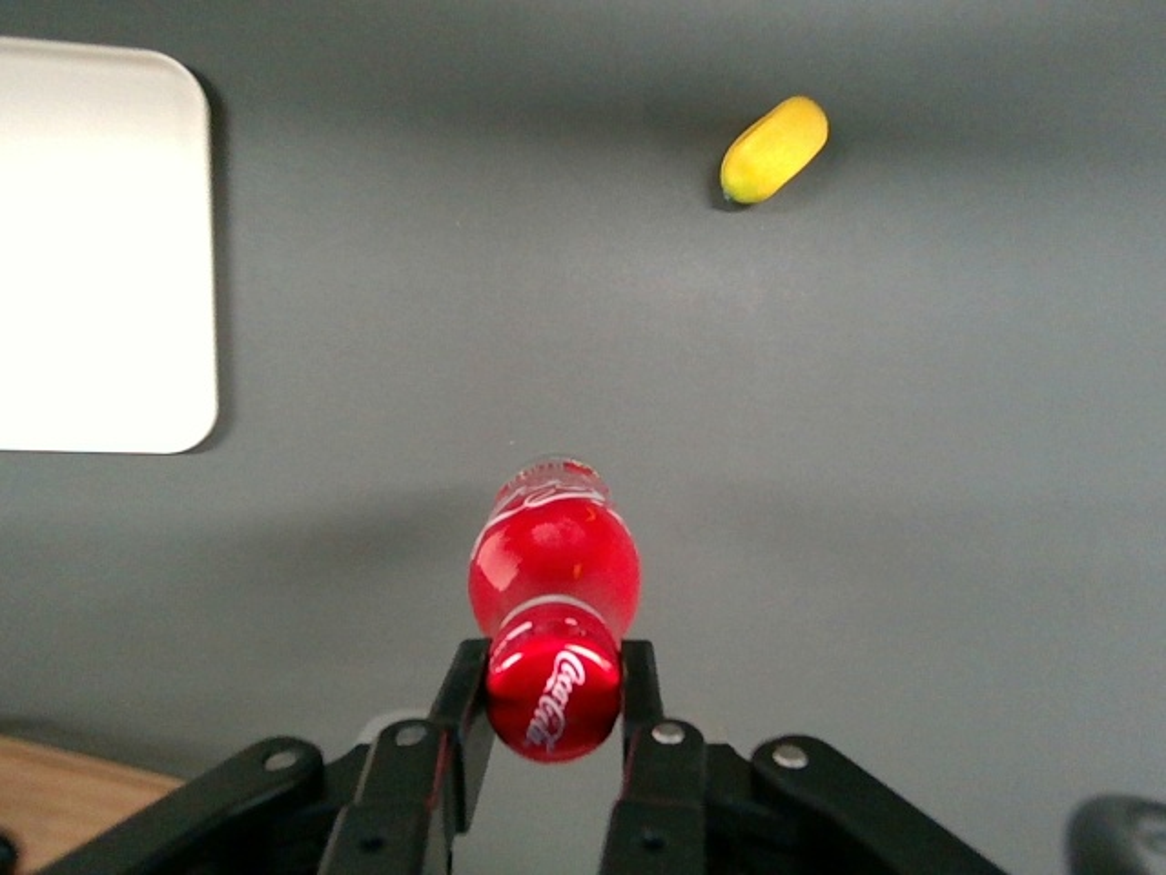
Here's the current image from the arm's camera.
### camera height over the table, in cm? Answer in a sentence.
It's 52.3 cm up.

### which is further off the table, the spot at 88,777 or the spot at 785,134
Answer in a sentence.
It's the spot at 785,134.

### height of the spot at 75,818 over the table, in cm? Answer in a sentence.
Its height is 6.4 cm.

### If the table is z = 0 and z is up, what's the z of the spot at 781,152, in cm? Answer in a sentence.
It's 4.7 cm up.

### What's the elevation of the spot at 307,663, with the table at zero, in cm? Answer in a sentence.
It's 0.0 cm up.

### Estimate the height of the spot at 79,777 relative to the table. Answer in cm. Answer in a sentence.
It's 2.7 cm up.

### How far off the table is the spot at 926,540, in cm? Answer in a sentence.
Its height is 0.0 cm.

